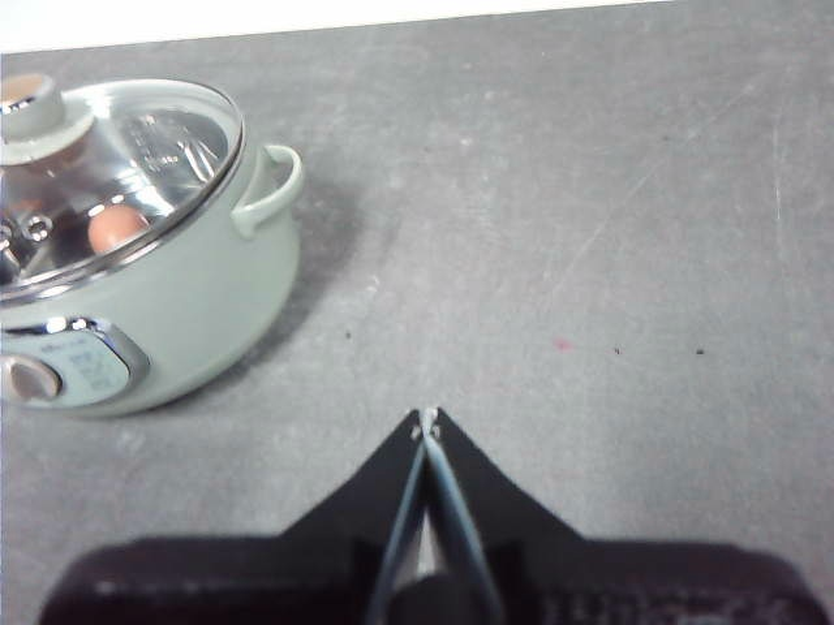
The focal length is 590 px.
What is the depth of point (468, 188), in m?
0.534
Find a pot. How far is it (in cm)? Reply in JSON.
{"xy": [171, 300], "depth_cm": 35.4}
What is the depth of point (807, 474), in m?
0.331
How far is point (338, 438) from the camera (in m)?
0.390
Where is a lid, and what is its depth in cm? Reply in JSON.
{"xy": [145, 156], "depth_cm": 47.7}
